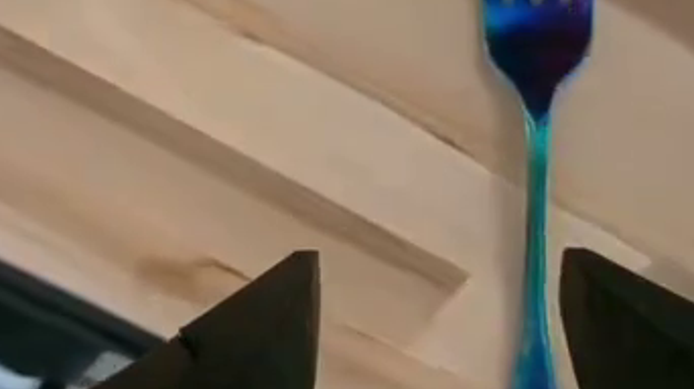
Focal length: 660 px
Where does the blue fork located at column 538, row 102 sit laterally compared with the fingertips?
2.8 cm to the right or so.

In the direction the gripper is pointing, how far off is the blue fork located at column 538, row 102?
About 6.6 cm.

